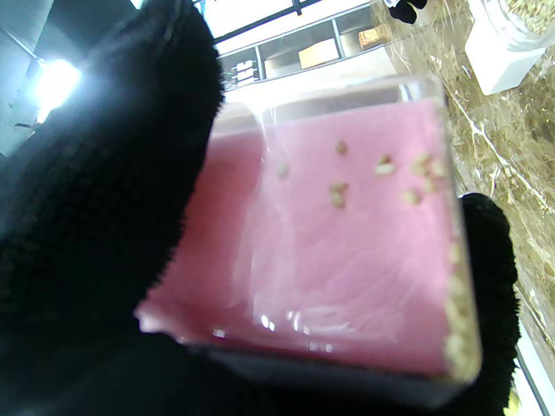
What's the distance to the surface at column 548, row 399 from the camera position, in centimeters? 38.4 centimeters
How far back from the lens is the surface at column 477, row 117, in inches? 14.5 inches
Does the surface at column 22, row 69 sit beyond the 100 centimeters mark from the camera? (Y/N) Y
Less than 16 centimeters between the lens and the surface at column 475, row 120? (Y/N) N
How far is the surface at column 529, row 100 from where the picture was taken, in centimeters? 27.2 centimeters
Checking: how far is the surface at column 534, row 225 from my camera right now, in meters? 0.325 meters
